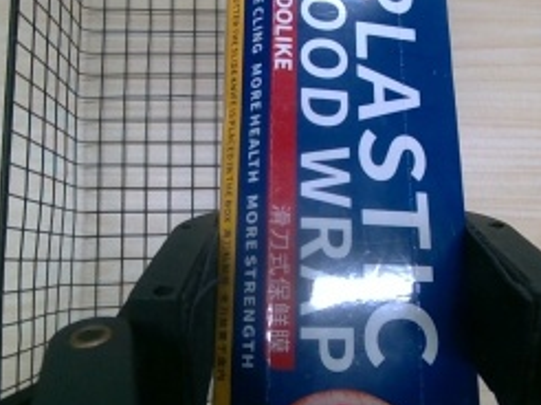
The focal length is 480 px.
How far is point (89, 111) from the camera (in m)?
0.267
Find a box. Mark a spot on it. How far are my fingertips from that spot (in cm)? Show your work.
Where the fingertips would meet: at (333, 249), depth ≈ 11.4 cm
Box: at (346, 377), depth ≈ 7.8 cm
Forward = object depth − fingertip depth = 7.8 − 11.4 = -3.6 cm
Right of the fingertips ≈ -0.1 cm
Down from the fingertips ≈ 1.9 cm
Distance = √(forward² + right² + down²) = √((-3.6)² + (-0.1)² + 1.9²) = 4.1 cm
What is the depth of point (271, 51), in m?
0.092
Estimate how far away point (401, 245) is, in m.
0.086
